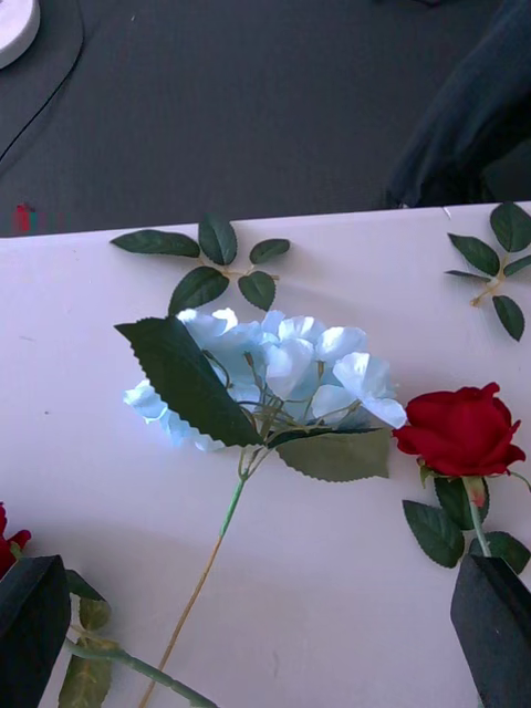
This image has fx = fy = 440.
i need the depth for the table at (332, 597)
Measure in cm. Depth: 31.4 cm.
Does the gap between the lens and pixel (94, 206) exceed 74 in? no
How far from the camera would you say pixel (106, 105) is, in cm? 129.2 cm, roughly.
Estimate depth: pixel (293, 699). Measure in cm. Close to 29.2 cm.
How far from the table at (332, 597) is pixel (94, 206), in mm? It's about 1175 mm.
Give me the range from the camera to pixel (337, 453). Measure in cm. Somewhere near 34.1 cm.
